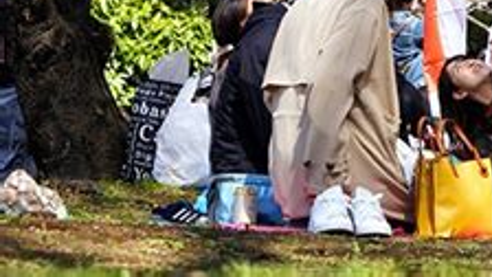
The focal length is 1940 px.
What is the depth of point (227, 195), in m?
7.543
